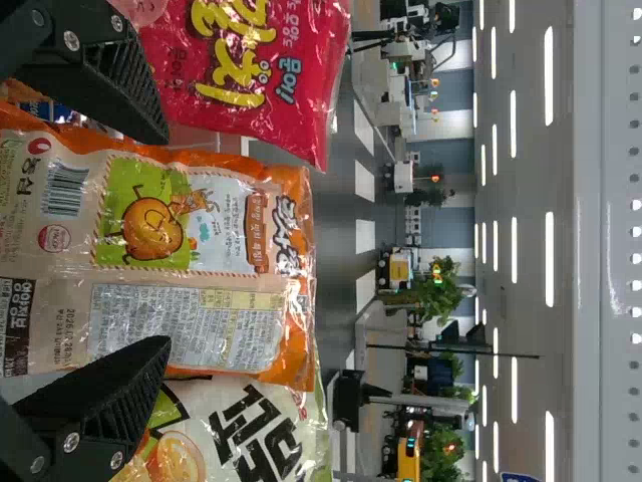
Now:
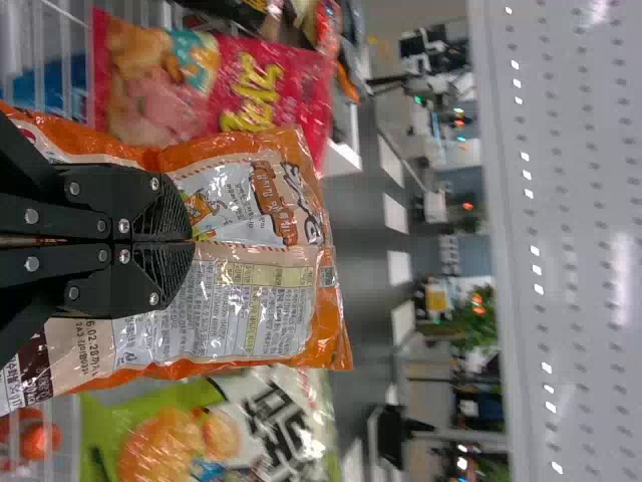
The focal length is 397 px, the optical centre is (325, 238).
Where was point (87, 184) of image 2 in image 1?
moved
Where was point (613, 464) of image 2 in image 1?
out of view
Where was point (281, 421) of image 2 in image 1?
[260, 437]
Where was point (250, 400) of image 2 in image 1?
[219, 414]
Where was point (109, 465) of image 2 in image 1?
out of view
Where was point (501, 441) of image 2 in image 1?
[451, 406]
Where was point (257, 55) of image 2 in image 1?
out of view
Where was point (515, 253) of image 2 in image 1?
[601, 232]
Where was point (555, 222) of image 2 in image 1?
out of view
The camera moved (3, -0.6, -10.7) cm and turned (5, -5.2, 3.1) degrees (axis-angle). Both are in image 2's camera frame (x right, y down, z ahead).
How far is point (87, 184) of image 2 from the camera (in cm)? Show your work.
In image 1: it moved, so can't triangulate
Estimated depth ≈ 11.7 cm
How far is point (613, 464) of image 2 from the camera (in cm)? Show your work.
In image 1: out of view, so can't triangulate
Estimated depth ≈ 30.0 cm
